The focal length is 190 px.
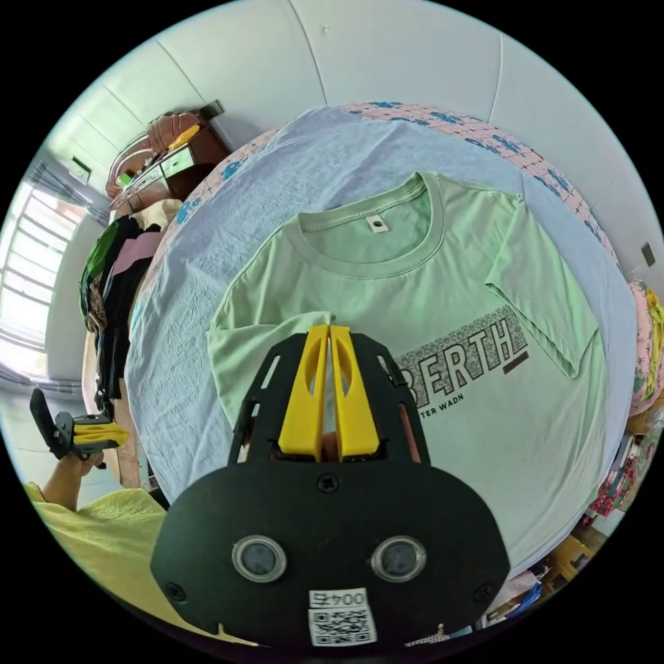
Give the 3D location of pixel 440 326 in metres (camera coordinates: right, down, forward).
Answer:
(0.113, -0.011, 0.183)

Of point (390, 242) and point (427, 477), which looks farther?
point (390, 242)

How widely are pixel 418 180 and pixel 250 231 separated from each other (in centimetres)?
26.1

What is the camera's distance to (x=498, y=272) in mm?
172

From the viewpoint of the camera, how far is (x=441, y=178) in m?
0.197

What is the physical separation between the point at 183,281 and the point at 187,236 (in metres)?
0.091

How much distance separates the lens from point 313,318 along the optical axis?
196mm

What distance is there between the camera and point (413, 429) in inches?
2.53

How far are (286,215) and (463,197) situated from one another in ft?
0.876

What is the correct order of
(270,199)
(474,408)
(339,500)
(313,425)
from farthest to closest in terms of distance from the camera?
(270,199) > (474,408) > (313,425) > (339,500)

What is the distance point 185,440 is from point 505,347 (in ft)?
1.533

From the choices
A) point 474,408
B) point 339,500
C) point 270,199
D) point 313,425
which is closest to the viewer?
point 339,500

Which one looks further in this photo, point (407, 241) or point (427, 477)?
point (407, 241)

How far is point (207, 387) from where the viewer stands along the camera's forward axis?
229mm

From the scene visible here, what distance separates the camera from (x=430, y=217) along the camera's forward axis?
20.3 centimetres

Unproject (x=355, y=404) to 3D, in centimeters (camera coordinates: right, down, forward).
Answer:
(0.9, 2.6, 7.2)

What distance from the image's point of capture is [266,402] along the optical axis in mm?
71

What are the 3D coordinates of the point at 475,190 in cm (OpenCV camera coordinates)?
(22.0, -22.6, 19.4)

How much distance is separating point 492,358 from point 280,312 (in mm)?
245

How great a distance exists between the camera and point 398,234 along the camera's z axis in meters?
0.208

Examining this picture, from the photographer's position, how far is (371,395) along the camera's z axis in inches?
2.98

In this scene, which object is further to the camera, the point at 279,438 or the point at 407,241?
the point at 407,241

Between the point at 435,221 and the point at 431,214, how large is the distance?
1.2cm
